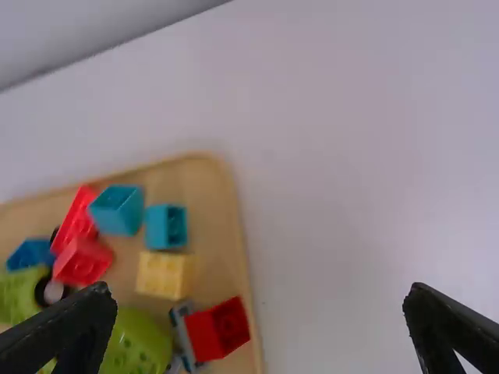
Relative to the camera, the boxy turquoise brick @ x=166, y=227 sits at a depth of 9 inches.
The camera sees the hollow-sided red brick @ x=221, y=328 at a depth of 8 inches.
